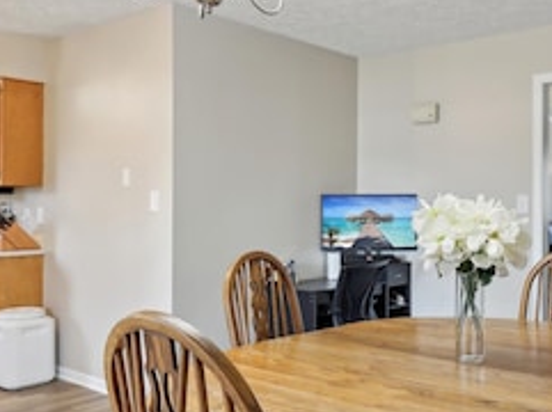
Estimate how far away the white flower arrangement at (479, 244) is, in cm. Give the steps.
Edge pixels: (415, 238), (531, 238)
Real size ≈ 30.5 cm
Apparent size = 531 − 415 = 116 px
Focal length ≈ 680 px
Distance = focal length × real size ÷ apparent size = 680 × 30.5 ÷ 116 = 178.8 cm
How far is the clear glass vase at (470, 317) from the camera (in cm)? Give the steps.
Edge pixels: (470, 272), (470, 363)
Real size ≈ 25.0 cm
Apparent size = 363 − 272 = 91 px
Distance = focal length × real size ÷ apparent size = 680 × 25.0 ÷ 91 = 186.8 cm
